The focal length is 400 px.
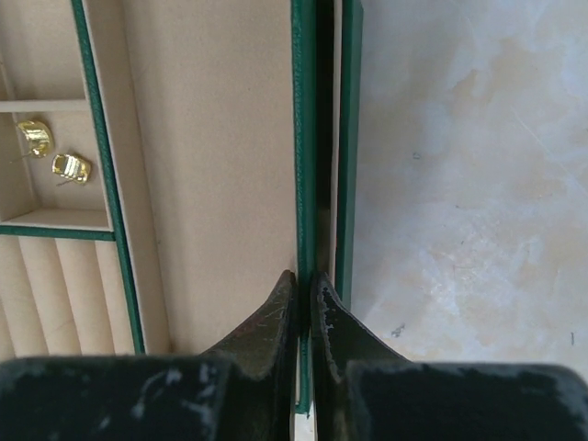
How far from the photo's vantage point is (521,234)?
19.2cm

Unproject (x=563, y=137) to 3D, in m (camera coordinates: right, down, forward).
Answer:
(0.125, -0.039, 0.176)

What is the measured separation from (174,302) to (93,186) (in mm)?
58

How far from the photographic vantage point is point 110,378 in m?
0.033

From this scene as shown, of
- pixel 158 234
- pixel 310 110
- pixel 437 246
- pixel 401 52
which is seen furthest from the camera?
pixel 437 246

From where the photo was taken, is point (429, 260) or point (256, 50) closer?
point (256, 50)

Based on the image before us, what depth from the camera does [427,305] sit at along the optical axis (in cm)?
21.3

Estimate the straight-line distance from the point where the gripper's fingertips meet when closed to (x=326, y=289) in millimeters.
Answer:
32

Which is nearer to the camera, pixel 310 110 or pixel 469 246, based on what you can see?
pixel 310 110

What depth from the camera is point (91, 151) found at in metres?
0.161

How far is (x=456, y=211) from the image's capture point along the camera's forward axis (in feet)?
0.643

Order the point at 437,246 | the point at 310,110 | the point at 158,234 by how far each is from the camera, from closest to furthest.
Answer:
the point at 310,110 < the point at 158,234 < the point at 437,246

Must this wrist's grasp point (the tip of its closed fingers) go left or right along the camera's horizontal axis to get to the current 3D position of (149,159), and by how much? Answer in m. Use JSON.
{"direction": "left", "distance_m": 0.057}

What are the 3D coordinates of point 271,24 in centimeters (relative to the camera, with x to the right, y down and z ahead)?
(-0.7, -6.1, 12.4)

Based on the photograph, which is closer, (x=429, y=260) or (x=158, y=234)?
(x=158, y=234)

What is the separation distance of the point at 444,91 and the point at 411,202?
2.18 inches

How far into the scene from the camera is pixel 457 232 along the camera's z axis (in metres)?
0.199

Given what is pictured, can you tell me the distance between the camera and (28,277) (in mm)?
177

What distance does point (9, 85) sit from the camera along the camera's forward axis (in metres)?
0.161

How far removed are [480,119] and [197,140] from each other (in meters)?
0.130

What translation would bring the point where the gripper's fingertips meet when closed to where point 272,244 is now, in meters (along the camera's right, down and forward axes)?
(-0.013, -0.012, 0.000)

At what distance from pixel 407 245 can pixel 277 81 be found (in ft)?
0.385

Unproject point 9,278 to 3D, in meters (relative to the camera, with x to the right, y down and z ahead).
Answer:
(-0.124, 0.026, 0.180)

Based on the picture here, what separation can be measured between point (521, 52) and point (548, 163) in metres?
0.053

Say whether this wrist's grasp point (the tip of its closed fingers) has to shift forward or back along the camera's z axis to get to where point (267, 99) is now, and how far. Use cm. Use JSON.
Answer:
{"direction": "back", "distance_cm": 1.8}

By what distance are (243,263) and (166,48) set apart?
0.259 ft

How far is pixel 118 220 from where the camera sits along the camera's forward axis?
5.66 inches
